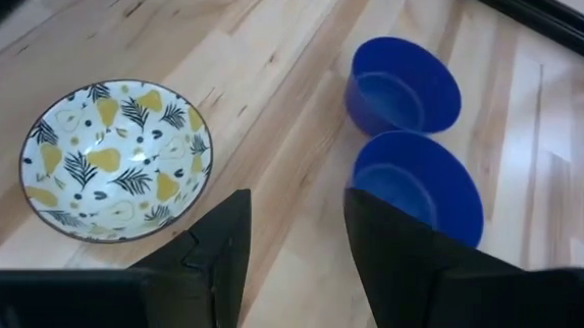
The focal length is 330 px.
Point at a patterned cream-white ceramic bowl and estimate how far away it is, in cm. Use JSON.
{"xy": [116, 161], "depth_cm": 26.7}
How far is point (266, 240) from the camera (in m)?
0.276
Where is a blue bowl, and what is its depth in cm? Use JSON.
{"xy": [408, 170], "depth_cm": 33.0}
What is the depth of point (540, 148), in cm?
40.2
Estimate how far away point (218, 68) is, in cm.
34.7
